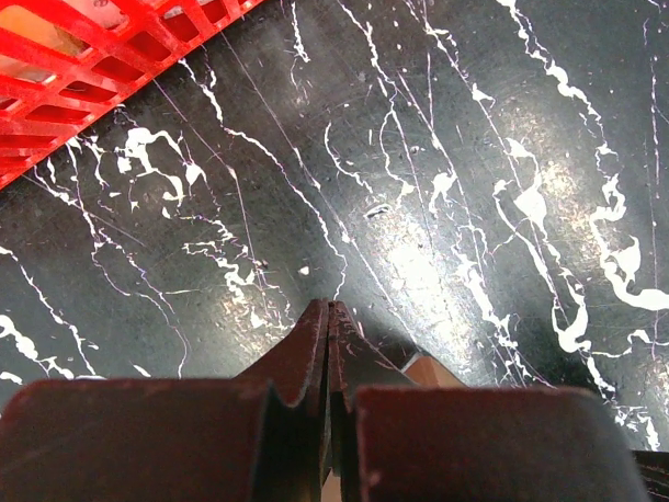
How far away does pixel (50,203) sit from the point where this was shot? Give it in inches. 8.3
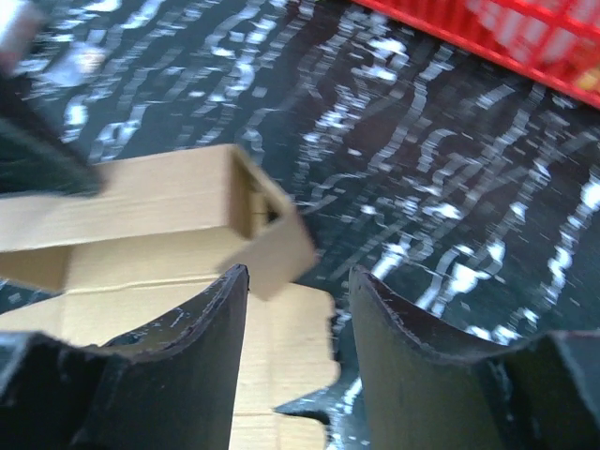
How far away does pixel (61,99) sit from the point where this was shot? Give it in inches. 14.0
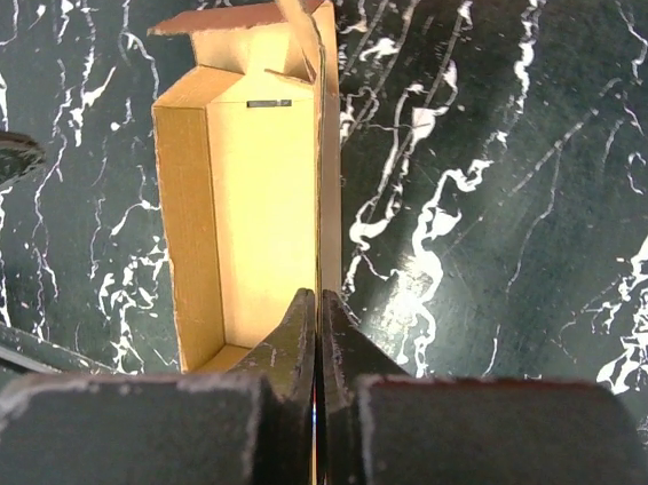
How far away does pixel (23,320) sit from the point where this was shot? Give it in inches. 14.9
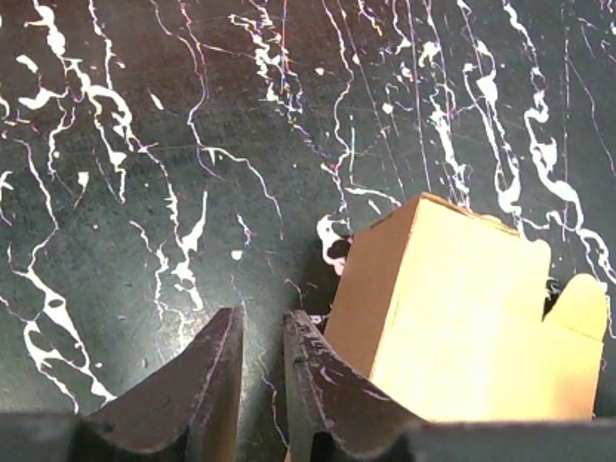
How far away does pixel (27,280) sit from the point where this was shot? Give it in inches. 10.9
